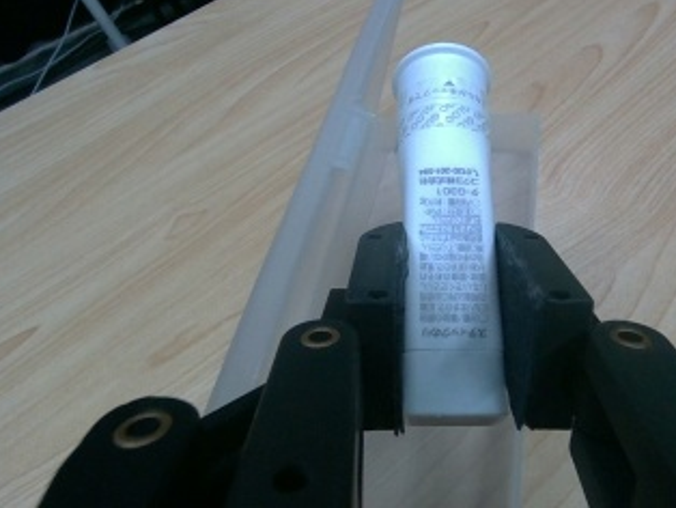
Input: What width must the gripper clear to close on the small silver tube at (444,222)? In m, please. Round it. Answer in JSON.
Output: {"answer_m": 0.02}
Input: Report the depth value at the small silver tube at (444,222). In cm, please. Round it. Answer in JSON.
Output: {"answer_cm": 10}
